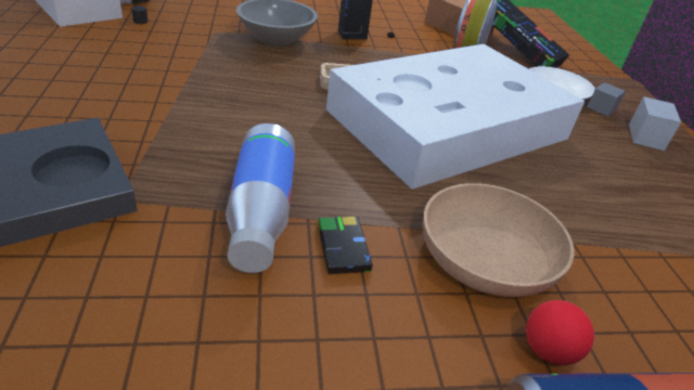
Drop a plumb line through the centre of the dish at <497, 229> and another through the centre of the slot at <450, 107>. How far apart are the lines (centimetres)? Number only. 14.7
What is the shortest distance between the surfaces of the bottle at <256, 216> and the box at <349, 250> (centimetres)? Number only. 2.5
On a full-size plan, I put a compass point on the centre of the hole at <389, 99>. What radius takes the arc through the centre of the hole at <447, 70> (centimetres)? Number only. 10.6
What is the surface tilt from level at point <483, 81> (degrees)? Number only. 0
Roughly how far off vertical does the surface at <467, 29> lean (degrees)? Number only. 16
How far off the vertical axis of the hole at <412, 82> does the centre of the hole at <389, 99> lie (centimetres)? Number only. 4.8
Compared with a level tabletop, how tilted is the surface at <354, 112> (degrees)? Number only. 90
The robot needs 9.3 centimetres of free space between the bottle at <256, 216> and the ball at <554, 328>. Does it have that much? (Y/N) Y
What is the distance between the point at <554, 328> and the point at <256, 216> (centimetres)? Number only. 20.2
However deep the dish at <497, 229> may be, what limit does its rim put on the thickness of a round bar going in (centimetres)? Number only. 10.8
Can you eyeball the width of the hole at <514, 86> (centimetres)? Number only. 2.4
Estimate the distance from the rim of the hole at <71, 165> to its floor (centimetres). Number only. 1.0
